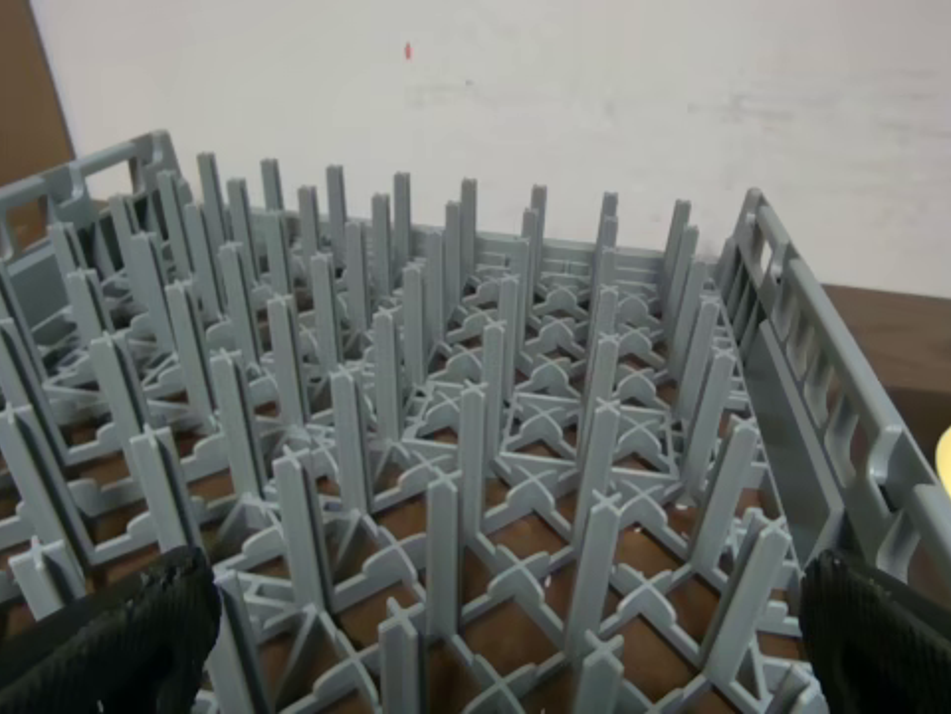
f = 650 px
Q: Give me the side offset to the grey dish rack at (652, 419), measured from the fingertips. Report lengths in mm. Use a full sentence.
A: For the fingers to line up with the grey dish rack, the hand should shift 89 mm to the right.
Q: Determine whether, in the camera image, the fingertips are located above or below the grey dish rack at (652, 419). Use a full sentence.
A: The fingertips appear below the grey dish rack at (652, 419) in the camera image.
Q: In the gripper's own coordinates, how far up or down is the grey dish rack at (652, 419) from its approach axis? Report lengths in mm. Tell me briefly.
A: Shift 128 mm down.
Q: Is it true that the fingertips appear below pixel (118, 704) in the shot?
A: No.
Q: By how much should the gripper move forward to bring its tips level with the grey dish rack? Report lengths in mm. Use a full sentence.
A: The grey dish rack lies ahead of the gripper tips, along the gripper axis, by 257 mm.
